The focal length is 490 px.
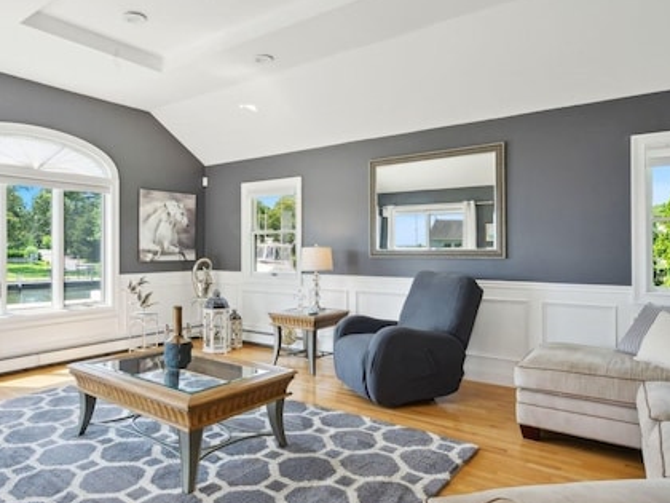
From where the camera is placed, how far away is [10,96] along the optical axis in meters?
4.33

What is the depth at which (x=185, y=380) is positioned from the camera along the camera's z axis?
2.66 meters

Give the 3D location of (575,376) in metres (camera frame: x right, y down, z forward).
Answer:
(1.39, 0.74, 3.10)

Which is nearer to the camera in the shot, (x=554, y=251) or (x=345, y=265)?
(x=554, y=251)

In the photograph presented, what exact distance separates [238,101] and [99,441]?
3681 millimetres

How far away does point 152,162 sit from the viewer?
576 cm

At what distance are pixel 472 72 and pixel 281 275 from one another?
305 centimetres

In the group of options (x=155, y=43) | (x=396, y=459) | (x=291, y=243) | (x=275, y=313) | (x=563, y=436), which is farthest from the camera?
(x=291, y=243)

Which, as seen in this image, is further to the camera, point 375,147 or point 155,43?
point 375,147

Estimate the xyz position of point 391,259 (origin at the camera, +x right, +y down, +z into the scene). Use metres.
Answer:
(0.56, 0.08, 5.18)

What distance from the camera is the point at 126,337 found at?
5352mm

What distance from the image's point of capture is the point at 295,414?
347 centimetres

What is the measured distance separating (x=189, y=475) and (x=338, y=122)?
391 cm

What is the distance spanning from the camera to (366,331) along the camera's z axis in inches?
172

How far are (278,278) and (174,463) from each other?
137 inches

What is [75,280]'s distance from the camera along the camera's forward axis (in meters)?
5.00

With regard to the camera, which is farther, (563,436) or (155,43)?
(155,43)

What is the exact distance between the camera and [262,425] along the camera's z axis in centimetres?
321

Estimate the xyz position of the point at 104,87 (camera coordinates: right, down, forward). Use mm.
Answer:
(-2393, -1705, 4756)

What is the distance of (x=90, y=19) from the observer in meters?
3.57

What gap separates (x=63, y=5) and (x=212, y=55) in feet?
3.95

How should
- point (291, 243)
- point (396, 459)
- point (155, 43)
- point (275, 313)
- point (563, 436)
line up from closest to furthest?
point (396, 459)
point (563, 436)
point (155, 43)
point (275, 313)
point (291, 243)

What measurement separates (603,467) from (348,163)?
3596 millimetres
